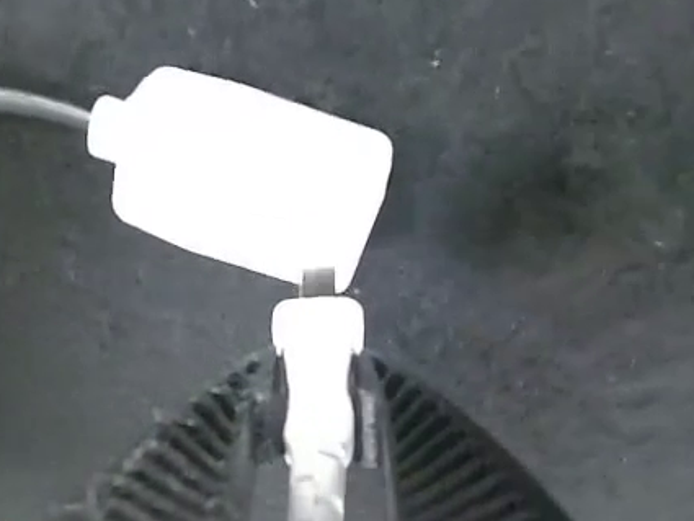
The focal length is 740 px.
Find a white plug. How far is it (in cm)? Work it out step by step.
Location: (263, 183)
Endpoints: (90, 125), (375, 221)
Apparent size = √((375 − 90)² + (221 − 125)²) = 301 px
Actual size ≈ 5.8 cm
Depth = focal length × actual size / apparent size = 740 × 5.8 / 301 = 14.3 cm
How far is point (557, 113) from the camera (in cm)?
14.2
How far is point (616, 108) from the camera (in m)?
0.140
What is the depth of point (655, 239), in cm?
15.6
